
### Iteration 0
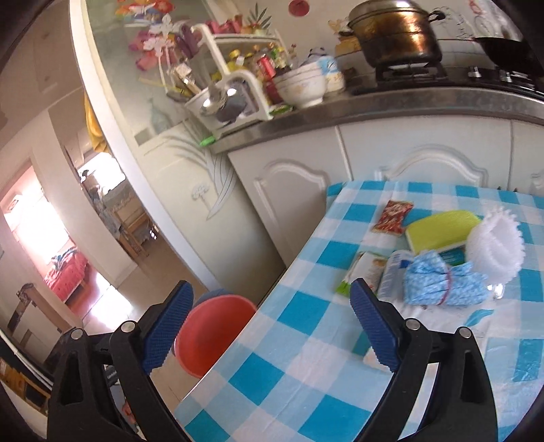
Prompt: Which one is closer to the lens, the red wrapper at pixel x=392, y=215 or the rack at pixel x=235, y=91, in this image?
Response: The red wrapper sits closer.

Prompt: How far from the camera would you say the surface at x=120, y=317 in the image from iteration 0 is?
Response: Estimated at 142.7 cm.

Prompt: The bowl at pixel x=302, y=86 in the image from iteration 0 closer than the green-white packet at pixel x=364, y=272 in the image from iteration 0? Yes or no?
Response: no


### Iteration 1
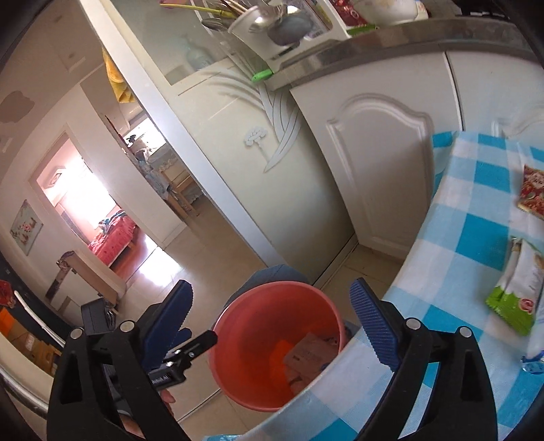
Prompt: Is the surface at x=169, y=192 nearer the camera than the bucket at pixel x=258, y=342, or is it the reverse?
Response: It looks like the bucket at pixel x=258, y=342 is nearer.

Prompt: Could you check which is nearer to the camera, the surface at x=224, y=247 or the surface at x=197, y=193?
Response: The surface at x=224, y=247 is nearer the lens.

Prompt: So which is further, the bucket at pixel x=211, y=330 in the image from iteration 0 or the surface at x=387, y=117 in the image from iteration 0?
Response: The bucket at pixel x=211, y=330 in the image from iteration 0, by depth.

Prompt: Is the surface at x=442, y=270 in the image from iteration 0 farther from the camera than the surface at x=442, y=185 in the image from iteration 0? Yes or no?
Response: no

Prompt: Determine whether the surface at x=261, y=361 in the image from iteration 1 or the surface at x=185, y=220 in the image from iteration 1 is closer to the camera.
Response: The surface at x=261, y=361 in the image from iteration 1 is nearer the lens.

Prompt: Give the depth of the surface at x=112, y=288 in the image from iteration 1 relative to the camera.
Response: Maybe 188.0 cm.

